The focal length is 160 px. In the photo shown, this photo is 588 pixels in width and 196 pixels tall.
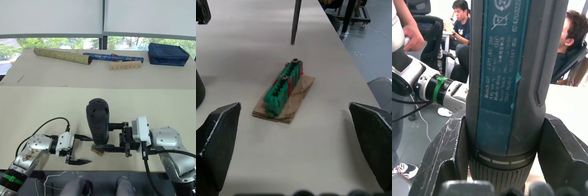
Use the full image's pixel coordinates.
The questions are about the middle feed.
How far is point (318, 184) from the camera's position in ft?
0.264

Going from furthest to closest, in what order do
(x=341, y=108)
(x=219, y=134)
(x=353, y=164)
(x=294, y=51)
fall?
(x=294, y=51)
(x=341, y=108)
(x=353, y=164)
(x=219, y=134)

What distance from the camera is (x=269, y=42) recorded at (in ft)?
0.568

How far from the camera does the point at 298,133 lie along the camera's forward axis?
0.326 feet

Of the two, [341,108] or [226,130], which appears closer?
[226,130]

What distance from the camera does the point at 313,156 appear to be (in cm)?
9.0

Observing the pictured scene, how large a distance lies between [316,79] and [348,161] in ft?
0.223

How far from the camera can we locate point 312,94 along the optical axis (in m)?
0.123

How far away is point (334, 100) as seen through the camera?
119 mm

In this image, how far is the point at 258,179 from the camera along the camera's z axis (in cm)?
7.9

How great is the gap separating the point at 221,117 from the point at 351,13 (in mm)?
937

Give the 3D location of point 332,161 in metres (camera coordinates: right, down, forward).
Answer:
(0.021, 0.034, 0.089)

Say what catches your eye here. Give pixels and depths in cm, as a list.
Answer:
- small tan-and-green block (285, 92): 10.3 cm

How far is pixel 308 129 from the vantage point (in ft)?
0.334

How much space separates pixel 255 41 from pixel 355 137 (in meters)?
0.137

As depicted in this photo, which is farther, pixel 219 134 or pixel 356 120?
pixel 356 120

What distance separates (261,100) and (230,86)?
0.031 meters

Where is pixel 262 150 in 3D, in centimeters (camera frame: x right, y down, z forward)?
(-1.8, 3.0, 9.0)
